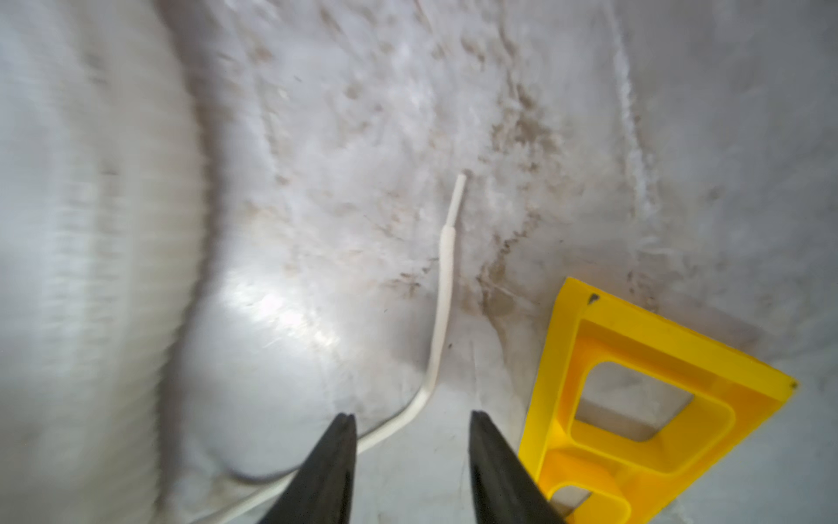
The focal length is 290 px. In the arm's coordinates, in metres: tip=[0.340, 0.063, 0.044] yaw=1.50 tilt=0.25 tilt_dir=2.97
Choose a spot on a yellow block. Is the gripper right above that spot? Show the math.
Yellow block: at (633, 475)
Spot straight below the gripper: (412, 373)
Offset right in the picture ≈ 0.100 m
Offset up in the picture ≈ -0.046 m
Picture right, in the arm's axes = (cos(yaw), sin(yaw)) = (cos(1.50), sin(1.50)) = (0.071, 0.997)
Picture up, in the arm's axes = (-sin(yaw), cos(yaw)) = (-0.997, 0.071)
Move = offset right × picture right + offset up × picture up = 0.100 × (0.071, 0.997) + (-0.046) × (-0.997, 0.071) = (0.053, 0.096) m
New position = tip + move = (0.340, 0.063) + (0.053, 0.096) = (0.393, 0.159) m
Distance to move = √(0.053² + 0.096²) = 0.110 m
Lined up (within 0.02 m)? 0.110 ≥ 0.02, so no
